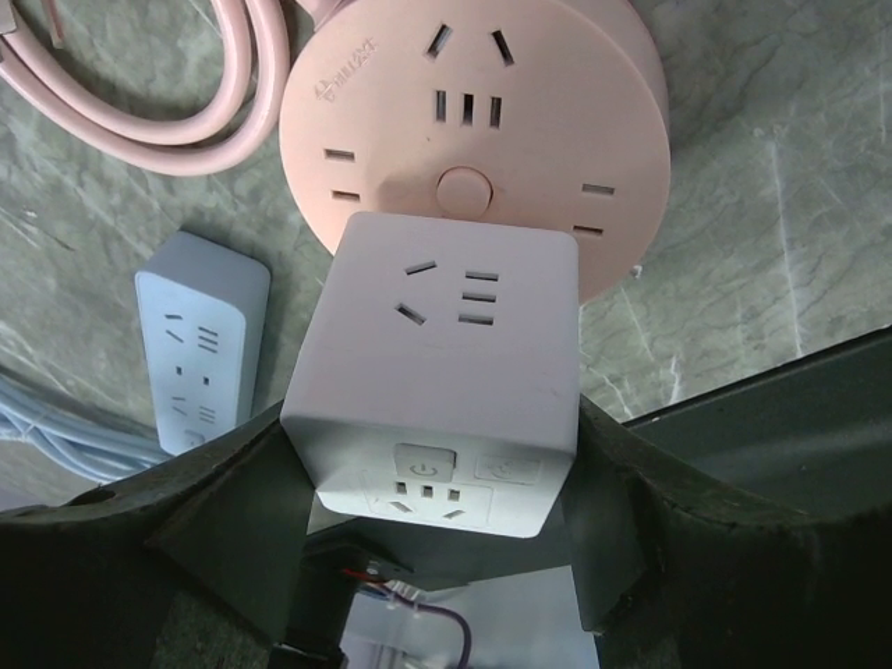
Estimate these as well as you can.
In the real scene, the round pink socket disc at (474, 126) and the white cube adapter at (439, 363) are separated by 58 mm, point to point.
The white cube adapter measures 59 mm across.
From the lens, the white cube adapter is about 115 mm away.
